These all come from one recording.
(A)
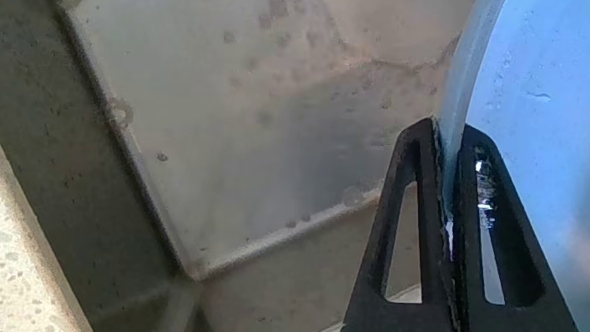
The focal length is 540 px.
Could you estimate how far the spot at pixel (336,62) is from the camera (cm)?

49.4 centimeters

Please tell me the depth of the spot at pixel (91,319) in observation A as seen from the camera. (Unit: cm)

29.0 centimeters

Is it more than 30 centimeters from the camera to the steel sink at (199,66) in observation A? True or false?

True

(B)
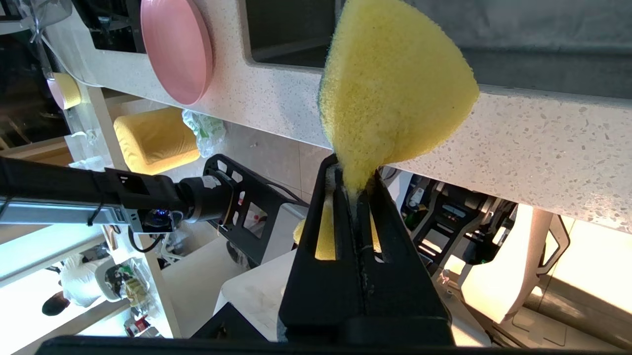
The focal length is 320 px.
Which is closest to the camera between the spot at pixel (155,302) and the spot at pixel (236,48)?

The spot at pixel (236,48)

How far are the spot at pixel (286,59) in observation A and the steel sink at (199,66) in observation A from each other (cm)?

7.4 centimeters

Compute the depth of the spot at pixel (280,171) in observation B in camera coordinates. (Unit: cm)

189.6 centimeters

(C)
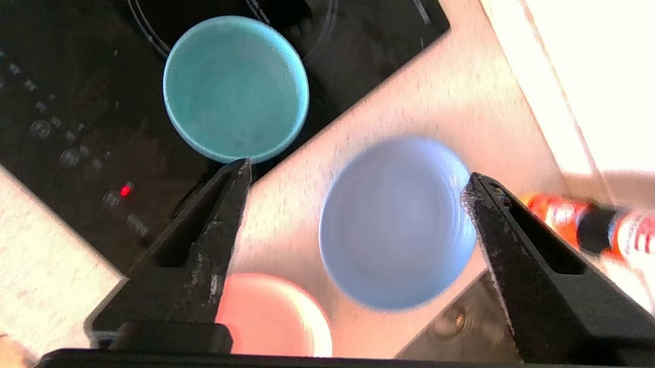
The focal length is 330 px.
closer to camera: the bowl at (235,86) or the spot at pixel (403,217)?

The bowl at (235,86)

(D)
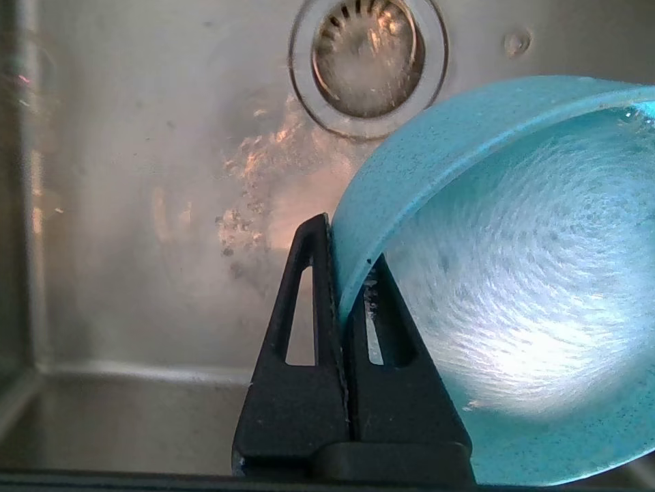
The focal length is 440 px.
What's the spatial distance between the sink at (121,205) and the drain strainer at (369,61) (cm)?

20.9 centimeters

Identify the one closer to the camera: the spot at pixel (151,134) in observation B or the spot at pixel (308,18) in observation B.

The spot at pixel (308,18) in observation B

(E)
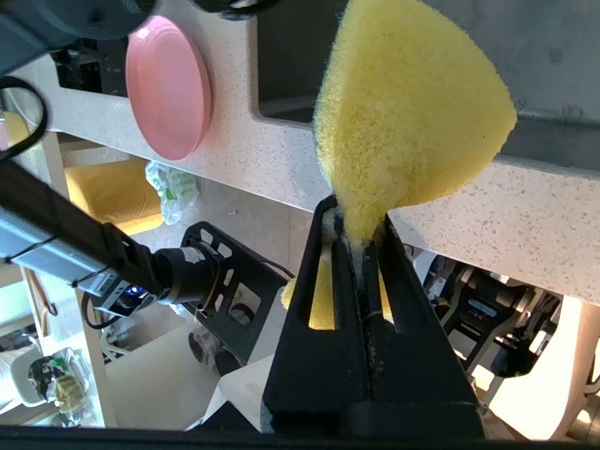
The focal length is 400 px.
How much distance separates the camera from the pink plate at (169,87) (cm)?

60.7 centimeters

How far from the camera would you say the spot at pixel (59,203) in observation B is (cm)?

38.9 centimeters

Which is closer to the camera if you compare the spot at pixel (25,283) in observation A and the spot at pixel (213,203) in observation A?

The spot at pixel (25,283) in observation A

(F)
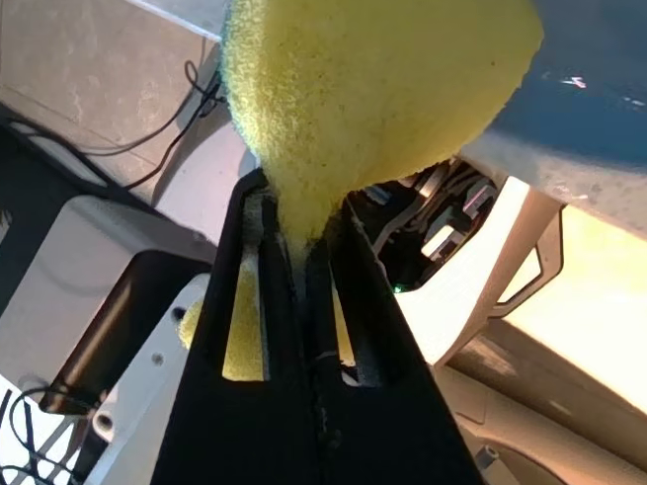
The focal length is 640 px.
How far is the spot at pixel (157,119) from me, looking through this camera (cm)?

131.4 centimeters

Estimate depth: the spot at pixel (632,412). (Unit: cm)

130.0 centimeters

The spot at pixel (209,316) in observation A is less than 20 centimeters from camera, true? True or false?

False

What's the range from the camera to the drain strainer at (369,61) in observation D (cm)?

32.5 centimeters

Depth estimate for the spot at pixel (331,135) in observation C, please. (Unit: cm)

36.4 centimeters

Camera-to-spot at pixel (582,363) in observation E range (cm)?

90.6 centimeters

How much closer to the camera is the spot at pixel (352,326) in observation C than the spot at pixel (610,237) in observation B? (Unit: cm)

57.1 centimeters

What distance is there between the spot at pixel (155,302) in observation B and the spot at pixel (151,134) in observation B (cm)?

108.5 centimeters

